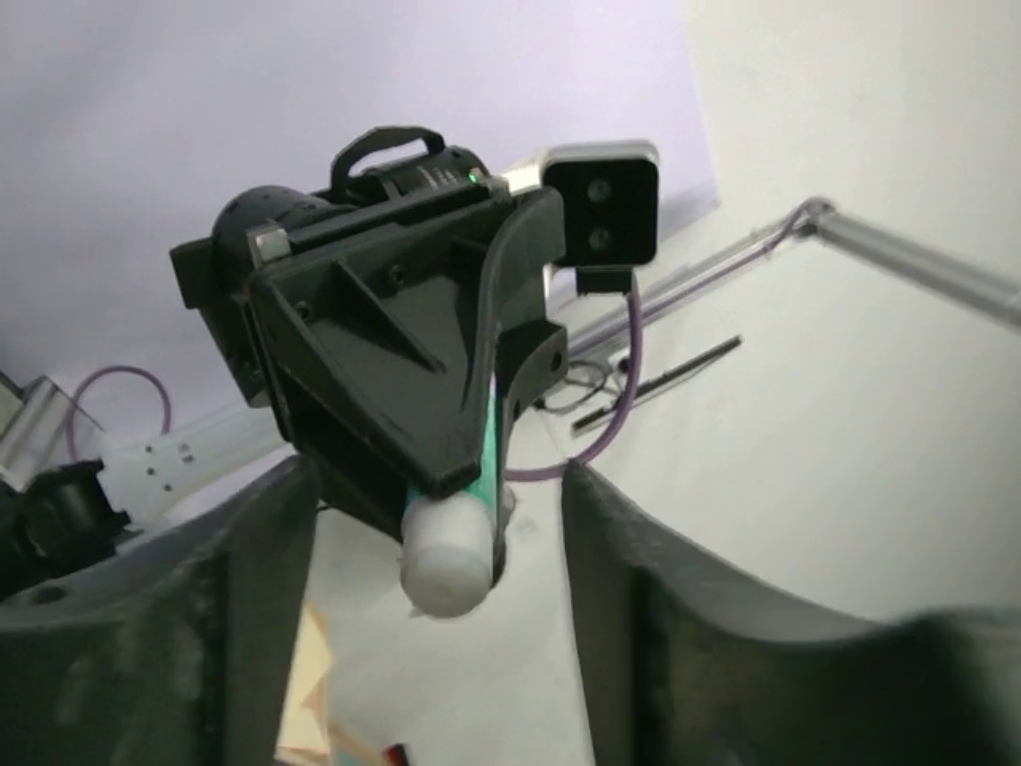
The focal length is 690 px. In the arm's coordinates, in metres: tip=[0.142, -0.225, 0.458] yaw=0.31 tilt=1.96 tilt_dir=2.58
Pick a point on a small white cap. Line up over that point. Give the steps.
Small white cap: pixel (447, 525)
Spot straight below the gripper: (439, 468)
Error right in the picture ≈ 0.007 m
Error up in the picture ≈ -0.022 m
Picture right, in the arm's axes = (cos(yaw), sin(yaw)) = (cos(0.31), sin(0.31)) = (0.952, 0.305)
Picture up, in the arm's axes = (-sin(yaw), cos(yaw)) = (-0.305, 0.952)
Move = error right × picture right + error up × picture up = 0.007 × (0.952, 0.305) + (-0.022) × (-0.305, 0.952) = (0.013, -0.019) m
New position = tip + move = (0.142, -0.225) + (0.013, -0.019) = (0.155, -0.244) m
Distance to move = √(0.013² + (-0.019)²) = 0.023 m
Lined up already (within 0.02 m)? 0.023 ≥ 0.02, so no
